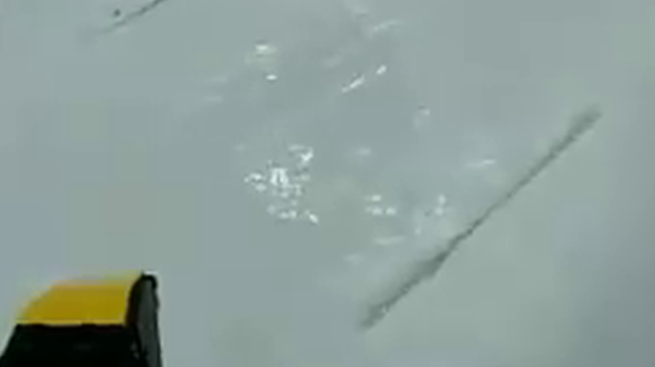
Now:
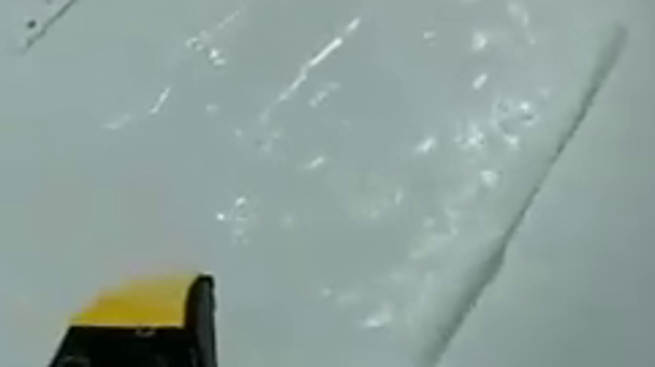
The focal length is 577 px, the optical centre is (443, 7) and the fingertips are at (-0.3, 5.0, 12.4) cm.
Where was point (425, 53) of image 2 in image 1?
[441, 97]
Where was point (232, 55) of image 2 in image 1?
[283, 77]
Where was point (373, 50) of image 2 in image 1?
[400, 88]
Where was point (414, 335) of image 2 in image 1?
[361, 302]
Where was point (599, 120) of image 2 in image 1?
[559, 169]
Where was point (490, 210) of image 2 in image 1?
[449, 220]
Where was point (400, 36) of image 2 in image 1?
[425, 81]
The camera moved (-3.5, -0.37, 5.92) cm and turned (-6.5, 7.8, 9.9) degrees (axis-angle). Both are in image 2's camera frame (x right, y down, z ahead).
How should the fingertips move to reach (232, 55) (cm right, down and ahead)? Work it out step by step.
In image 1: (283, 77)
Lens distortion: too large to triangulate
Depth ≈ 31.8 cm
Right of the camera ≈ -12.2 cm
Down from the camera ≈ 2.8 cm
From the fingertips = (right, down, depth) - fingertips = (-12.2, 2.8, 31.8) - (-0.3, 5.0, 12.4) = (-11.9, -2.2, 19.4) cm
Between the fingers? no
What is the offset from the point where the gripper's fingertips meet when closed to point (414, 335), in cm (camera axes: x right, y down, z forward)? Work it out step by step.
In image 1: (361, 302)
Lens distortion: large, but it mostly cancels out here
Corrected for the turn = (361, 302) rotated by (6.5, -7.8, -9.9) degrees = (331, 245)
Parallax in y = 245 - 335 = -90 px
Pixels from centre = 245 - 7 = 238 px
Depth = (focal length × move down - pixels from centre × move ahead) / parallax = (577 × (-0.37) - 238 × 5.92) / (-90) = (-213.49 - 1408.96) / (-90) = -1622.45 / (-90) = 18.0 cm
Right of the camera ≈ -1.0 cm
Down from the camera ≈ 11.6 cm
From the fingertips = (right, down, depth) - fingertips = (-1.0, 11.6, 18.0) - (-0.3, 5.0, 12.4) = (-0.7, 6.6, 5.6) cm
Between the fingers? no
